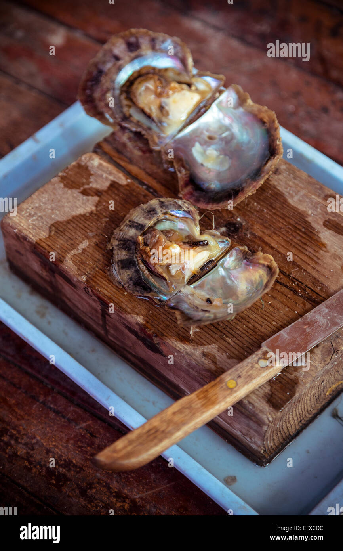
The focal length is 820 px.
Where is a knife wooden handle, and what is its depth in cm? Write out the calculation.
Location: (187, 415)
Edges: (103, 468), (279, 366)
Apparent size = √((279 − 103)² + (468 − 366)²) = 203 px
True size ≈ 11.5 cm
Distance = focal length × true size / apparent size = 820 × 11.5 / 203 = 46.5 cm
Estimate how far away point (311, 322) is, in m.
0.508
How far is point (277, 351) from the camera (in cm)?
49.5
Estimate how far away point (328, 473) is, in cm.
53.2
